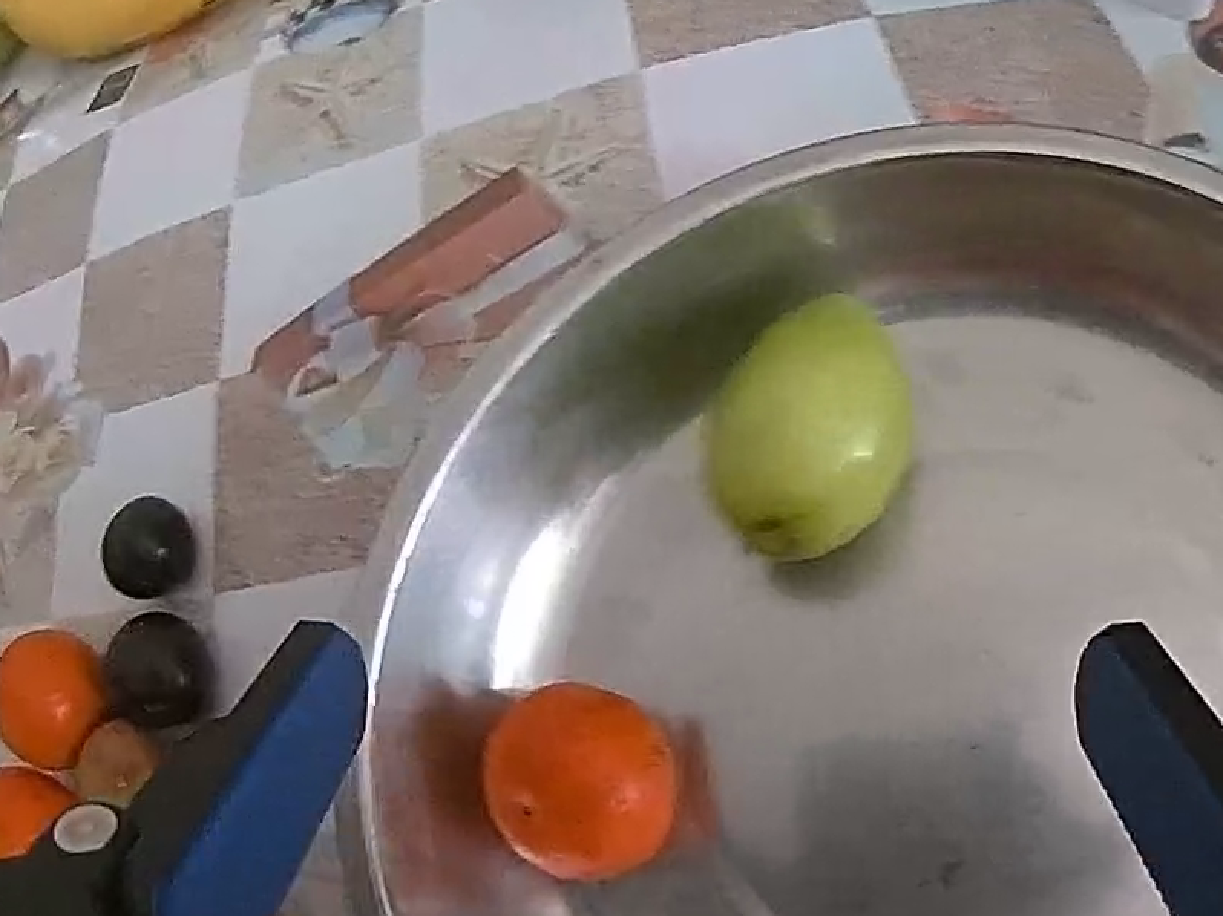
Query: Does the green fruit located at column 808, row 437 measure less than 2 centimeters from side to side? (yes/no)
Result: No
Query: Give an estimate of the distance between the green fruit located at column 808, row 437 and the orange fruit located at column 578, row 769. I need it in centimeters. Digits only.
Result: 7.0
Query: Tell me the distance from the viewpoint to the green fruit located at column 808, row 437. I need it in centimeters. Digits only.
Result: 16.2
